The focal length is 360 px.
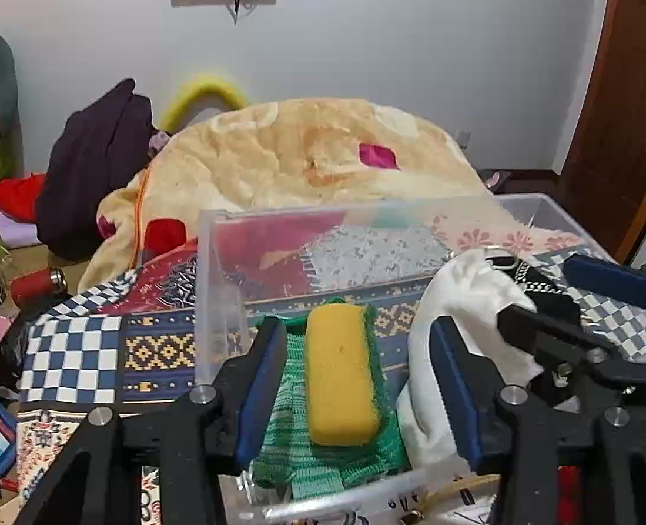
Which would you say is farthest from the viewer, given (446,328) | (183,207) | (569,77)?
(569,77)

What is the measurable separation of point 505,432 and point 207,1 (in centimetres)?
152.3

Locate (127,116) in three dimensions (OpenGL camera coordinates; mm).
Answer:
(-463, 322, -699)

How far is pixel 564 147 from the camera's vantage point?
1957 mm

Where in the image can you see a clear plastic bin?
(218, 278)

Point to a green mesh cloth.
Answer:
[295, 420]

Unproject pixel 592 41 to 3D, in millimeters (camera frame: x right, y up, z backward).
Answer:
(1649, 1358, -1455)

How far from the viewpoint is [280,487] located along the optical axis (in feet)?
0.451

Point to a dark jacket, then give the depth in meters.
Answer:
(95,167), 0.612 meters

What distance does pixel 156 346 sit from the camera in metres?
0.220

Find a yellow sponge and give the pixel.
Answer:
(340, 375)

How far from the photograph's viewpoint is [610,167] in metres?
1.601

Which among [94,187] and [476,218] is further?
[94,187]

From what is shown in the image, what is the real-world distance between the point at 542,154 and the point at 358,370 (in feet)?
8.113

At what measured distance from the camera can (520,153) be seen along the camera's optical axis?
195.1cm

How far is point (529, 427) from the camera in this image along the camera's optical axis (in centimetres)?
6.2

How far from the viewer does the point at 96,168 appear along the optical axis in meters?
0.611

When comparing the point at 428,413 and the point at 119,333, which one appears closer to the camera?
the point at 428,413

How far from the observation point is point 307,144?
0.709 metres

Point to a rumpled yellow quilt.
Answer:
(313, 155)

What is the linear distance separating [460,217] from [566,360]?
15.8 centimetres

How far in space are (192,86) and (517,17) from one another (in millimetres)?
1629
